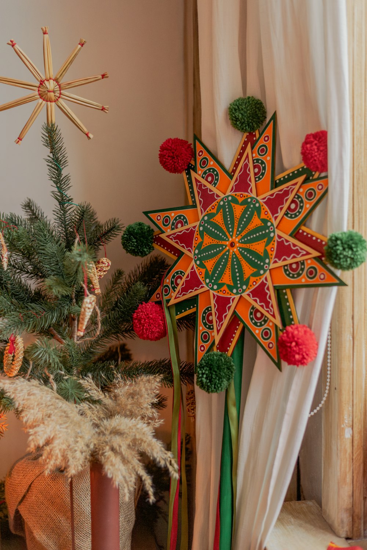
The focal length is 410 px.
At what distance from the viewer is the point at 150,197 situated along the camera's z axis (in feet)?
4.16

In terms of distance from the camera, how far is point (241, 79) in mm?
905

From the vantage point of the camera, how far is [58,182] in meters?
0.92

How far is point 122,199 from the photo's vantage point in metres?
1.26

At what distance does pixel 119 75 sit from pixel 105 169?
284 millimetres

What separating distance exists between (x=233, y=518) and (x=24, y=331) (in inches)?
23.4

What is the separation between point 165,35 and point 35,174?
0.59 metres

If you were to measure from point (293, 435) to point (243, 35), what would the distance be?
2.82 feet

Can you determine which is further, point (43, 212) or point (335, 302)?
point (43, 212)

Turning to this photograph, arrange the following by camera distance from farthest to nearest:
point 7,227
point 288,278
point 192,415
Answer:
point 192,415 → point 7,227 → point 288,278

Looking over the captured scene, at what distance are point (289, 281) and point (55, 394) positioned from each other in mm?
486

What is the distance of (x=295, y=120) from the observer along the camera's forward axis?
30.7 inches

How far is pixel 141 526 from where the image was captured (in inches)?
48.4

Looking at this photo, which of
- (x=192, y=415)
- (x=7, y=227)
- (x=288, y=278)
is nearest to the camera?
(x=288, y=278)

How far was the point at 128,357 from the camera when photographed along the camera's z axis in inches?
49.9

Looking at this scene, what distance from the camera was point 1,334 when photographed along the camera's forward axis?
821 millimetres

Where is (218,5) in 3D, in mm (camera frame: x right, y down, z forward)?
(76, -579, 880)

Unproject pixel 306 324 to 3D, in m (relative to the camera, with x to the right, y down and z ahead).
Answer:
(0.23, 0.09, 0.77)

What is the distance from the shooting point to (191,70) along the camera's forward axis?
4.00 ft

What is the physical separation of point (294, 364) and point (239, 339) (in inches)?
6.9

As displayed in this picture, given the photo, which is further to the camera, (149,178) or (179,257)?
(149,178)

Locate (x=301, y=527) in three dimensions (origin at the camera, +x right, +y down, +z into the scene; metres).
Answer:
(0.24, 0.52, 0.85)
